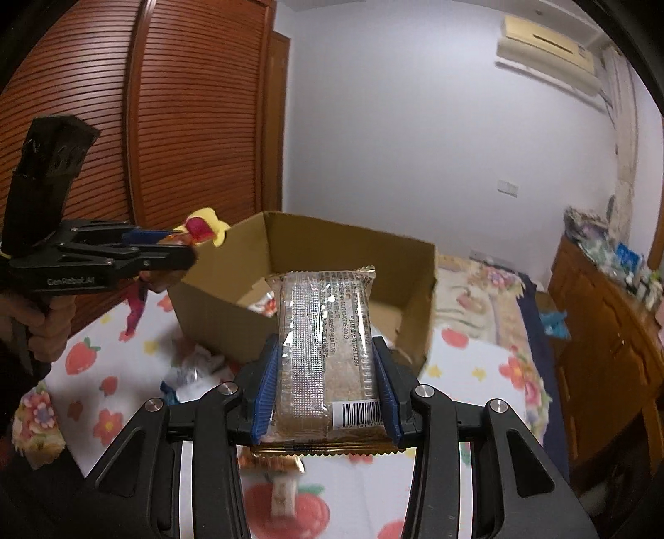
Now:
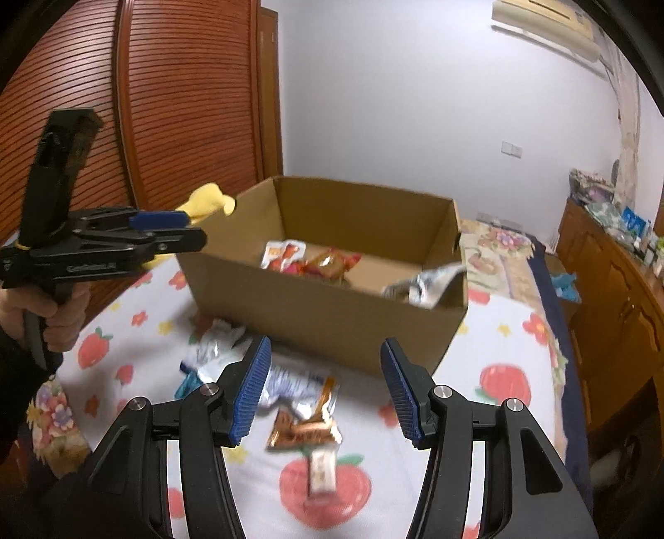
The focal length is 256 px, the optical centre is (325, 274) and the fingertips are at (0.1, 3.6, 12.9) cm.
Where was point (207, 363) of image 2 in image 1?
[186, 386]
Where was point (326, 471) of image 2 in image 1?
[287, 497]
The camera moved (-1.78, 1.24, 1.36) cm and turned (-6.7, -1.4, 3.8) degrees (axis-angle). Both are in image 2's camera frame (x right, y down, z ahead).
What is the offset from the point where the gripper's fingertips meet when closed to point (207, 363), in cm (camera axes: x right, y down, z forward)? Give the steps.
In image 1: (186, 386)
Lens distortion: too large to triangulate
Estimated depth ≈ 24.2 cm
Right of the camera ≈ -12.7 cm
Down from the camera ≈ 9.6 cm
Offset = (right, down, depth) − fingertips = (-12.7, 9.6, 24.2) − (0.1, 3.6, 12.9) = (-12.8, 6.0, 11.3) cm
Is that point where the fingertips would close? no
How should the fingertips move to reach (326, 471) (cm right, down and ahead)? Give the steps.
In image 1: (287, 497)
Lens distortion: too large to triangulate
Estimated depth ≈ 16.5 cm
Right of the camera ≈ 0.1 cm
Down from the camera ≈ 16.2 cm
Offset = (right, down, depth) − fingertips = (0.1, 16.2, 16.5) − (0.1, 3.6, 12.9) = (0.0, 12.6, 3.6) cm
Is that point where the fingertips would close? no
